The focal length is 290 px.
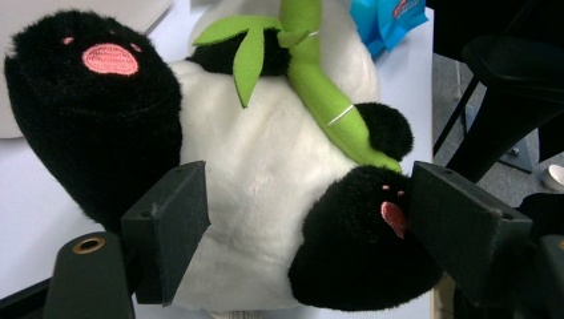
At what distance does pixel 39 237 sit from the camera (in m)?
0.18

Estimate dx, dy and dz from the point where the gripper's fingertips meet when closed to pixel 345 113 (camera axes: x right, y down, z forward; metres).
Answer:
(0.018, -0.028, 0.015)

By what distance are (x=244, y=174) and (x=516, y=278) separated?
8.6 cm

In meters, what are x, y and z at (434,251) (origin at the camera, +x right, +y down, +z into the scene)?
(0.043, 0.026, 0.081)

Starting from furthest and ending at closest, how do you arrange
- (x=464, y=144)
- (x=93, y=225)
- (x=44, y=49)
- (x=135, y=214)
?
1. (x=464, y=144)
2. (x=93, y=225)
3. (x=44, y=49)
4. (x=135, y=214)

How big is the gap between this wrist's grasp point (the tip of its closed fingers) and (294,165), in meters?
0.009

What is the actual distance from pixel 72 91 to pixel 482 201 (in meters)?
0.11

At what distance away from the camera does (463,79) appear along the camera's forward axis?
1617 millimetres

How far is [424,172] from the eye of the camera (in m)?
0.09

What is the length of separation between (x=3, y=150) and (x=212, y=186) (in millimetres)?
193

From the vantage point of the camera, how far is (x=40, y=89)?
80mm

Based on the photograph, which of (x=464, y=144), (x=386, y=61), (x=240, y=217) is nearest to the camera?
(x=240, y=217)

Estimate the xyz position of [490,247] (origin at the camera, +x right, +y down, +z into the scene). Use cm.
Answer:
(4.5, 1.9, 6.1)

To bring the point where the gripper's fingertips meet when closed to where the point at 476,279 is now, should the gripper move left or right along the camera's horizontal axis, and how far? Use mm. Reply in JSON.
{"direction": "right", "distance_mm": 35}

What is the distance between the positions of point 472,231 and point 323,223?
0.05 metres

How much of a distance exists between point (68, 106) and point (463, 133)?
1577 mm

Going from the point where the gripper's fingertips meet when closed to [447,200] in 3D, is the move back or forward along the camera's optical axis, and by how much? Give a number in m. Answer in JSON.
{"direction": "back", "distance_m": 0.038}

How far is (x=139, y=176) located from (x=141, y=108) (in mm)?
26

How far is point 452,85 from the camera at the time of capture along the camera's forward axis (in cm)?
156.0

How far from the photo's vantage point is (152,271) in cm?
6.5

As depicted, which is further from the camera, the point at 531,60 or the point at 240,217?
the point at 531,60

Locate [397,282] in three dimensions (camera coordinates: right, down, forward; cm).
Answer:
(4.1, 4.4, 10.2)

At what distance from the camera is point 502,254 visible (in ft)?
0.20

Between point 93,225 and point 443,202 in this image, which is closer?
point 443,202

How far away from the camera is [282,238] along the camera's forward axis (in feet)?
0.37

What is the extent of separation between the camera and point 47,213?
7.28 inches

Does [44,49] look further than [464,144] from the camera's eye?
No
